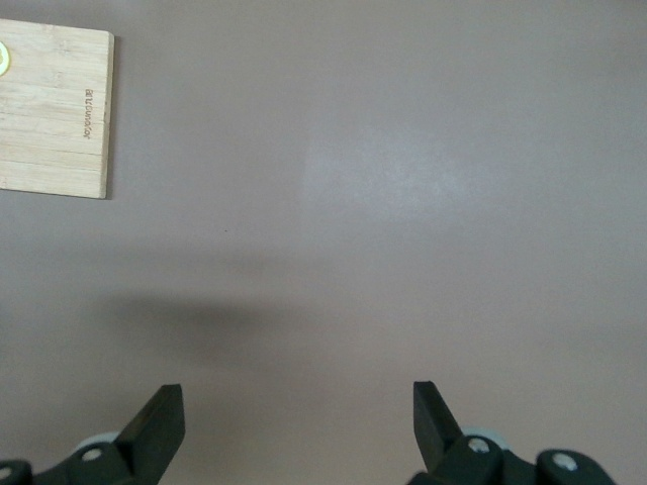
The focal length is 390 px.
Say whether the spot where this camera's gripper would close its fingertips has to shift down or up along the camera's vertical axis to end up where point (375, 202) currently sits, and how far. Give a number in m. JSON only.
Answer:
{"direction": "up", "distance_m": 0.122}

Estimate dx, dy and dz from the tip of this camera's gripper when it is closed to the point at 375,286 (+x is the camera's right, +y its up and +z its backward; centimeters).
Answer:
(8.7, -0.5, -43.9)

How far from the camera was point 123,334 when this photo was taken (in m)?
0.608

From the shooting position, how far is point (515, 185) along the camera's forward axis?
58.8cm

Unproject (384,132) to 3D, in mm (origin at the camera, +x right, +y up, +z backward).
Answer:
(88, 166, -582)

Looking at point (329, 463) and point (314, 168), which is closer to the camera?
point (314, 168)

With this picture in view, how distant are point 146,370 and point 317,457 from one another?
30.7 cm

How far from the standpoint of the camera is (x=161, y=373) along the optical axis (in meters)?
0.614

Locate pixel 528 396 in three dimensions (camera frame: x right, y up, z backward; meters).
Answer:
(0.322, -0.243, -0.617)

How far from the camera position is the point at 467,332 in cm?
60.8

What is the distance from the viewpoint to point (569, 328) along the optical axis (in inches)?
23.91

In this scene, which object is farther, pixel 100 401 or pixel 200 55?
pixel 100 401

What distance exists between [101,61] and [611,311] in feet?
2.801

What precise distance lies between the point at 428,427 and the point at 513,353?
1.827 ft

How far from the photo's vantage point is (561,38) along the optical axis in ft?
1.868

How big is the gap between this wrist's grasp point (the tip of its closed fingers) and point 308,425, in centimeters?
51.2

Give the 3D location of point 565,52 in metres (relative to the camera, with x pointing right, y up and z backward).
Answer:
(0.353, 0.283, -0.571)

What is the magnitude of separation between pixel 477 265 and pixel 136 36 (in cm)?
61.3

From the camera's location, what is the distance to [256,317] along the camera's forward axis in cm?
60.6

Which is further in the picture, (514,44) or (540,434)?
(540,434)

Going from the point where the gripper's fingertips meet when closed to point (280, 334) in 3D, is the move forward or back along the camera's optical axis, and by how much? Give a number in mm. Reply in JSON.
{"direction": "forward", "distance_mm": 445}

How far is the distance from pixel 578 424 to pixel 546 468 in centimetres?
67.5

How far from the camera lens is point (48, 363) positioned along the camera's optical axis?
611 mm

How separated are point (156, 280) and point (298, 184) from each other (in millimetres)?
265

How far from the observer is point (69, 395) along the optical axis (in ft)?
2.021
